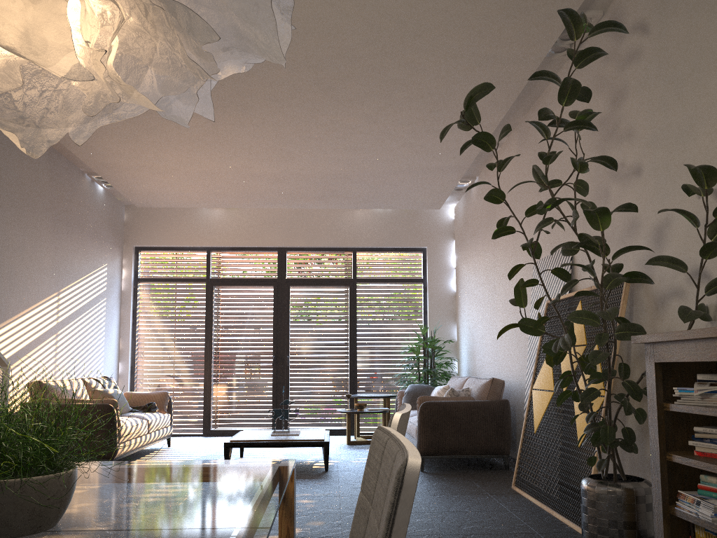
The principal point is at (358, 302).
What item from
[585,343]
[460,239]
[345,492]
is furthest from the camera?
[460,239]

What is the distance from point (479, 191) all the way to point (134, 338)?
556 centimetres

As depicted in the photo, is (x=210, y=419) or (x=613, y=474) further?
(x=210, y=419)

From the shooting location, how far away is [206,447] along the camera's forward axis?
8097 millimetres

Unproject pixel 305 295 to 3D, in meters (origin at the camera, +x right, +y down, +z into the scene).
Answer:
(-0.83, -0.12, 9.75)

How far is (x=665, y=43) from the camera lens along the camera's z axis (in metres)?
3.64

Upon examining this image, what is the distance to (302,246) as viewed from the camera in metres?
9.71

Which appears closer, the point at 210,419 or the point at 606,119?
the point at 606,119

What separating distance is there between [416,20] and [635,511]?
342 centimetres

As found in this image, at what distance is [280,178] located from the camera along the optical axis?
25.9ft

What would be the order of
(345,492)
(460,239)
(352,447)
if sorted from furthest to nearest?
(460,239)
(352,447)
(345,492)

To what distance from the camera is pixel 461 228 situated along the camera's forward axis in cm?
927

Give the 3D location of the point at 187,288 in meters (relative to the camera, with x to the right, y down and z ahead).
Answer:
(-2.67, -0.23, 9.67)

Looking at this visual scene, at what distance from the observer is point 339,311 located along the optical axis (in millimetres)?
9745

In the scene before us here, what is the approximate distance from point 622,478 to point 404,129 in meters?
4.02

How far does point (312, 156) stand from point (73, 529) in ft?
20.5

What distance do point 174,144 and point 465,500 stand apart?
4.68 metres

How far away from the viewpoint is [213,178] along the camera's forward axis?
7.89m

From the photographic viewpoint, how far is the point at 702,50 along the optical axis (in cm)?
328

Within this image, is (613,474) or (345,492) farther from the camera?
(345,492)

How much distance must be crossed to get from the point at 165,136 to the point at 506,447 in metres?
4.72

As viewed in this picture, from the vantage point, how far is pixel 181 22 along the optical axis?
1157 mm

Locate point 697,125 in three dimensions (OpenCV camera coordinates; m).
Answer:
(1.82, -0.95, 3.33)
